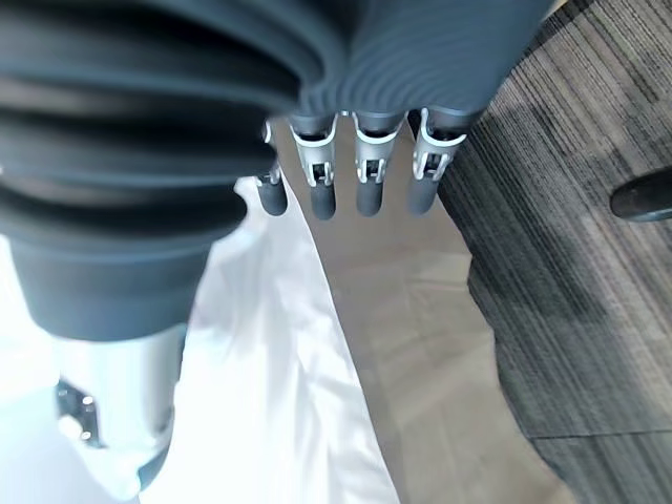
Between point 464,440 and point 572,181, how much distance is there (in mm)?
417

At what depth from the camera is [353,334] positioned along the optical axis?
0.353 meters

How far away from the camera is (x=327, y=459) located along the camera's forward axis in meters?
0.300

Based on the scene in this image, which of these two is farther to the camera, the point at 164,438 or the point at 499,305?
the point at 499,305

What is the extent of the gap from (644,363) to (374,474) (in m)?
0.473

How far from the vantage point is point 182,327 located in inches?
3.47

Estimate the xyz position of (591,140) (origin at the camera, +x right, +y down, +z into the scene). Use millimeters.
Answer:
(394, -186, 484)

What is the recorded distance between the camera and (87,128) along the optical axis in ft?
0.141

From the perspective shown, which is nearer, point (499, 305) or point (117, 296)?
point (117, 296)

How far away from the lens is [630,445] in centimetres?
52.4

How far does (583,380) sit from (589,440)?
109 mm

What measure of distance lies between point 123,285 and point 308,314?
28.2 centimetres

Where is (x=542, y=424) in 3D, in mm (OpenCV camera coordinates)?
(404, 286, 608)

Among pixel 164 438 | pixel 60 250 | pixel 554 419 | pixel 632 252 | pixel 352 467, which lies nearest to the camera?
pixel 60 250

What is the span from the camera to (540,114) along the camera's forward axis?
519 mm

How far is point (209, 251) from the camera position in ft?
0.235

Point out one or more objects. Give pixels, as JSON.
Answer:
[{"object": "dark floor", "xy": [567, 263]}]

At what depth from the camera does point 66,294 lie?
6.0 cm
